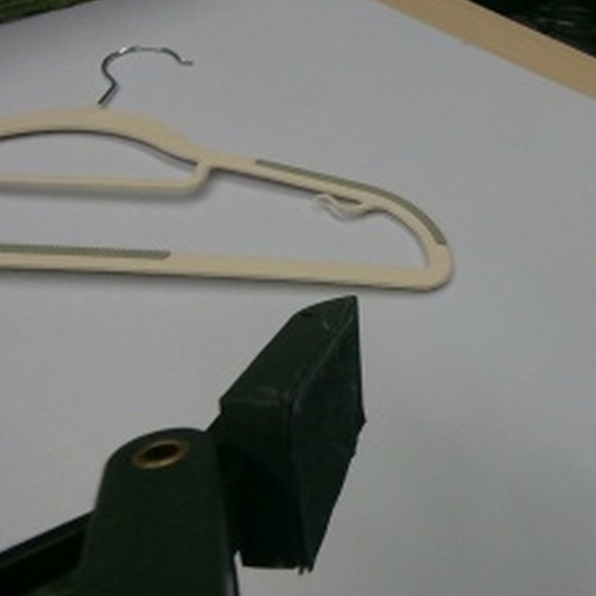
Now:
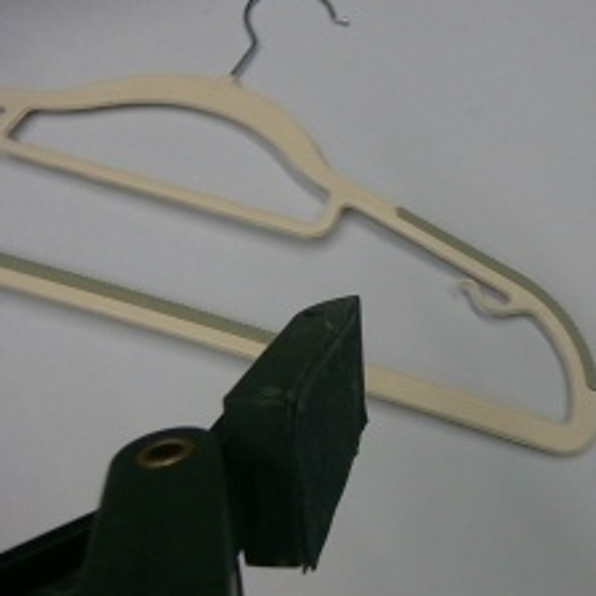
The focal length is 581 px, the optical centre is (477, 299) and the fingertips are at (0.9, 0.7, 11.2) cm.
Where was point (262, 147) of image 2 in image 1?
[132, 147]
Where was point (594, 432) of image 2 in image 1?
[449, 271]
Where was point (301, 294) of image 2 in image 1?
[187, 233]
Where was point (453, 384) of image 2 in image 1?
[326, 264]
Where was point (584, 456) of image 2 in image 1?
[445, 289]
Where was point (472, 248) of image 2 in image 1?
[323, 175]
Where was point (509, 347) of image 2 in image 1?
[368, 233]
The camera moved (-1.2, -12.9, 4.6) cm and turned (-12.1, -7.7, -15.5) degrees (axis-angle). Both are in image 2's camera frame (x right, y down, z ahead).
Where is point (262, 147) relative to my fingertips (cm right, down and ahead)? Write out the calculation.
Match in image 1: (132, 147)
Lens distortion: small
Without the rotation = (132, 147) rotated by (12.1, 7.7, 15.5) degrees = (273, -60)
Parallax in y = -60 - 147 = -207 px
Pixels from centre = -60 - 299 = -359 px
Depth = (focal length × move down - pixels from centre × move ahead) / parallax = (581 × (-12.9) - (-359) × 4.6) / (-207) = (-7494.9 - (-1651.4)) / (-207) = -5843.5 / (-207) = 28.2 cm
Right of the camera = (x - centre x) × depth / focal length = (262 - 477) × 28.2 / 581 = -10.4 cm
Down from the camera = (y - centre y) × depth / focal length = (147 - 299) × 28.2 / 581 = -7.4 cm
Offset = (right, down, depth) - fingertips = (-10.4, -7.4, 28.2) - (0.9, 0.7, 11.2) = (-11.3, -8.1, 17.0) cm
Between the fingers? no
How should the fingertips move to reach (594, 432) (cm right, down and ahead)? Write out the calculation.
Match in image 1: (449, 271)
Lens distortion: small
Without the rotation = (449, 271) rotated by (12.1, 7.7, 15.5) degrees = (553, 150)
Parallax in y = 150 - 432 = -282 px
Pixels from centre = 150 - 299 = -149 px
Depth = (focal length × move down - pixels from centre × move ahead) / parallax = (581 × (-12.9) - (-149) × 4.6) / (-282) = (-7494.9 - (-685.4)) / (-282) = -6809.5 / (-282) = 24.1 cm
Right of the camera = (x - centre x) × depth / focal length = (594 - 477) × 24.1 / 581 = 4.9 cm
Down from the camera = (y - centre y) × depth / focal length = (432 - 299) × 24.1 / 581 = 5.5 cm
Offset = (right, down, depth) - fingertips = (4.9, 5.5, 24.1) - (0.9, 0.7, 11.2) = (4.0, 4.8, 12.9) cm
Between the fingers? no
